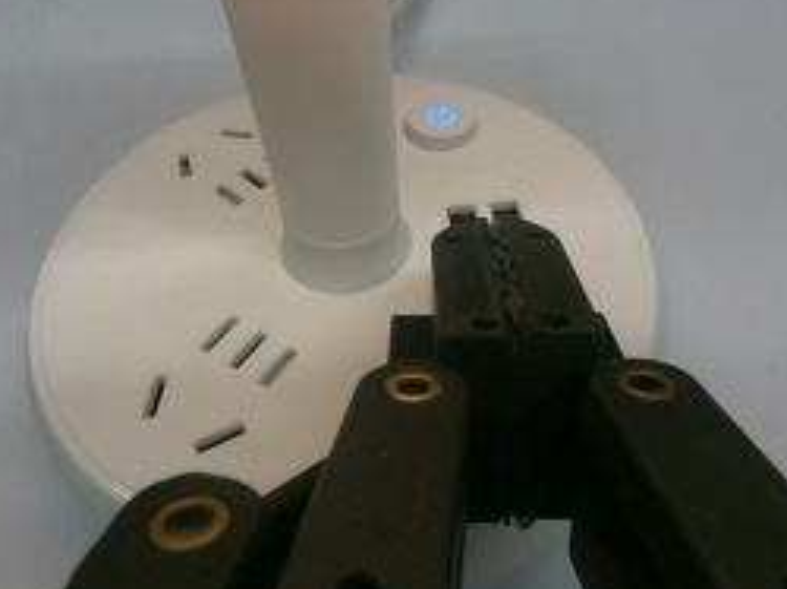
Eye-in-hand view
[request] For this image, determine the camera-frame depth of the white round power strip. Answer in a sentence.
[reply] The photo places the white round power strip at a depth of 4.7 inches.
